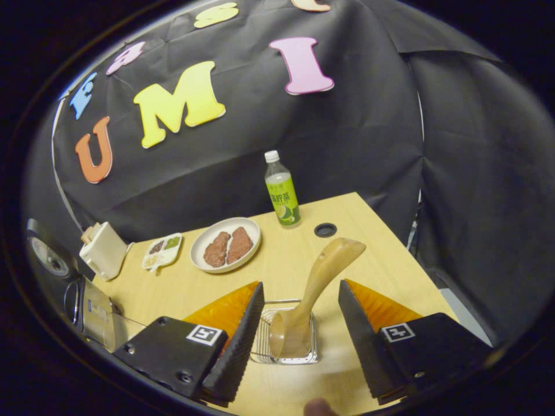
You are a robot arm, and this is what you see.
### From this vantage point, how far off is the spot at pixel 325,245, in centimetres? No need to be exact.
38 centimetres

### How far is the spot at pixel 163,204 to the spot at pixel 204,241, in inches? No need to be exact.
12 inches

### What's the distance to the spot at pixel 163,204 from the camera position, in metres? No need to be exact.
0.64 metres

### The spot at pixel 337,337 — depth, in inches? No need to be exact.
7 inches

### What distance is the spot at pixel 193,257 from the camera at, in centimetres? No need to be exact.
43 centimetres

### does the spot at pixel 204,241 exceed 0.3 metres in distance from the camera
yes

